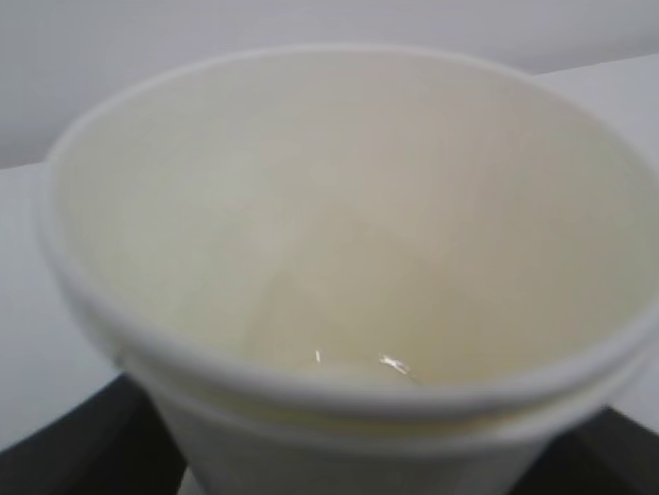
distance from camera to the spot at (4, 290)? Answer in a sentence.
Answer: From the look of it, the spot at (4, 290) is 17.3 cm from the camera.
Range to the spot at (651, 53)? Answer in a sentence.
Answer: The camera is separated from the spot at (651, 53) by 34.9 cm.
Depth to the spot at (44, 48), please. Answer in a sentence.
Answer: The distance between the lens and the spot at (44, 48) is 22.7 cm.
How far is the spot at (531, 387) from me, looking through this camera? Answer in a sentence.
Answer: In this image, the depth of the spot at (531, 387) is roughly 9.3 cm.
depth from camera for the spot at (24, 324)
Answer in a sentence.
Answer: The distance from the camera to the spot at (24, 324) is 16.2 cm.
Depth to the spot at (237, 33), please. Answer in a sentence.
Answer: Relative to the camera, the spot at (237, 33) sits at a depth of 25.0 cm.
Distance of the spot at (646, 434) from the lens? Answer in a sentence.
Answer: In this image, the depth of the spot at (646, 434) is roughly 7.8 cm.
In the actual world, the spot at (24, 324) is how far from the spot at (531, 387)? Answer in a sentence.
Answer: The straight-line distance between the spot at (24, 324) and the spot at (531, 387) is 14.6 cm.
